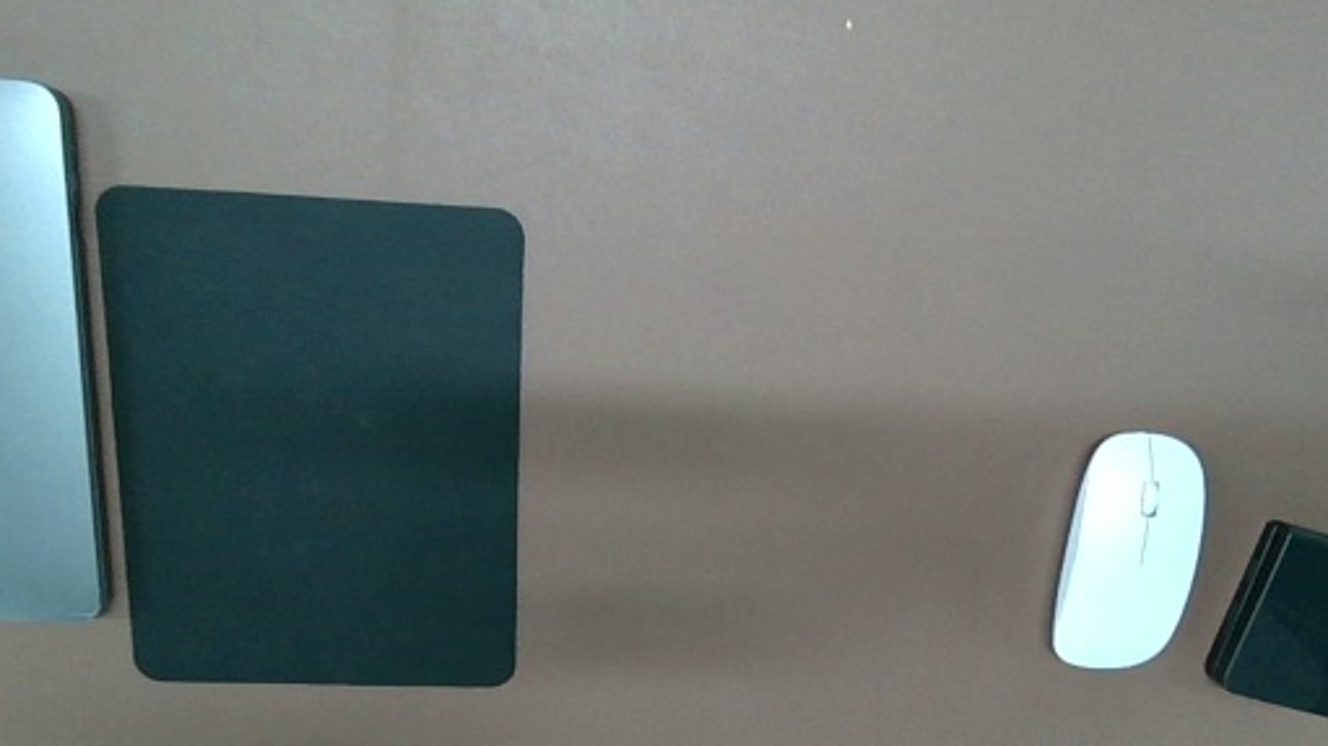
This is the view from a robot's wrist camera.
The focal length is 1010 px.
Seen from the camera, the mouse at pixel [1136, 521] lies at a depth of 0.44 meters.
